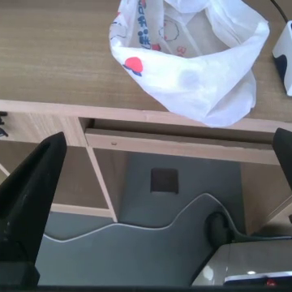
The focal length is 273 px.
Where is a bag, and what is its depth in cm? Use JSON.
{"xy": [191, 48], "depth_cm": 51.2}
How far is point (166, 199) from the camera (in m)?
1.11
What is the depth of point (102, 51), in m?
0.51
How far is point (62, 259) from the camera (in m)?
0.99
